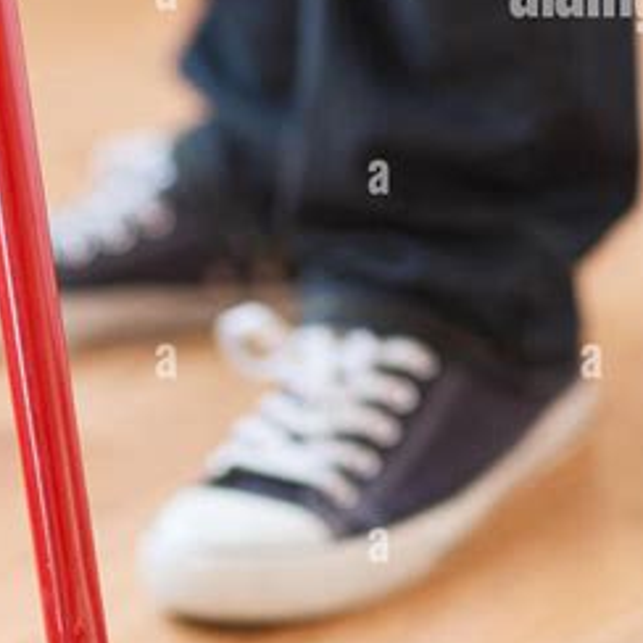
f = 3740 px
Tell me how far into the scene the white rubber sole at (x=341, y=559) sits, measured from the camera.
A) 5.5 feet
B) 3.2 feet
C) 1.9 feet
A)
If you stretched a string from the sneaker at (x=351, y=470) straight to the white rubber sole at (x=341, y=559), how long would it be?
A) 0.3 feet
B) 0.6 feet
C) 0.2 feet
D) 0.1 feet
C)
